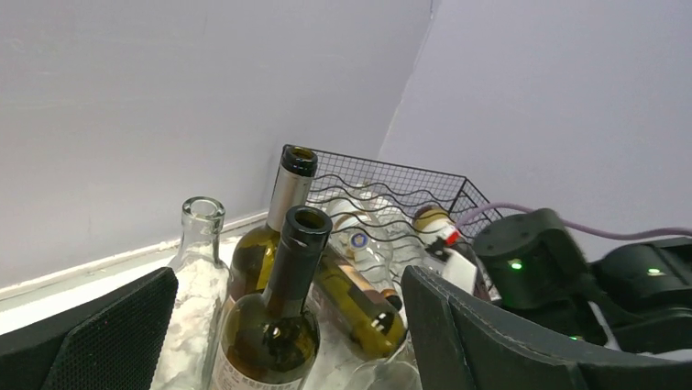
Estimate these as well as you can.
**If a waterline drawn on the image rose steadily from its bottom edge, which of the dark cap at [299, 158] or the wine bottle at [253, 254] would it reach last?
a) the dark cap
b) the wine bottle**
a

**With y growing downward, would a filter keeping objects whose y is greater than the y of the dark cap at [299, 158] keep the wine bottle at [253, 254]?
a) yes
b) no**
a

